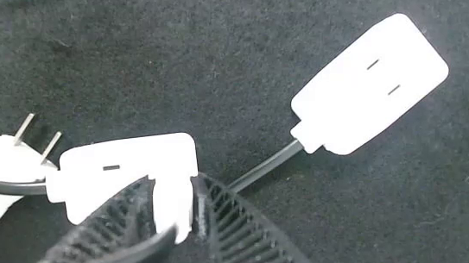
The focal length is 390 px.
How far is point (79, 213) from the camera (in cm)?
13.6
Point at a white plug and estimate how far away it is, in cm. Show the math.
Pixel: (383, 74)
Edges: (301, 142), (425, 39)
Size in pixels = sqrt((425 - 301)^2 + (142 - 39)^2) = 161 px
Physical size: about 5.5 cm
Distance from the camera = focal length * physical size / size in pixels = 390 * 5.5 / 161 = 13.3 cm
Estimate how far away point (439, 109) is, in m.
0.158
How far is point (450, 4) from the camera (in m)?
0.157
